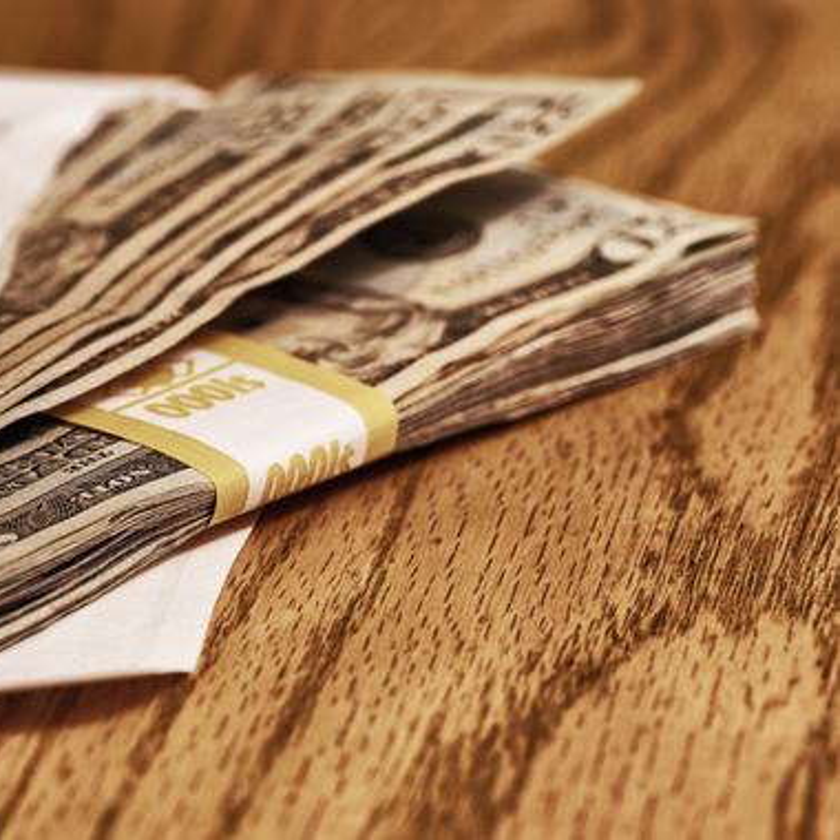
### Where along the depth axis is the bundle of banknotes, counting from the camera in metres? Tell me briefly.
Depth: 0.390 m.

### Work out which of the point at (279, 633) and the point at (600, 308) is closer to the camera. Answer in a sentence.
That's the point at (279, 633).

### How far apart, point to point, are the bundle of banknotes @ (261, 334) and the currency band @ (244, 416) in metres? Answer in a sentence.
It's about 0.027 m.

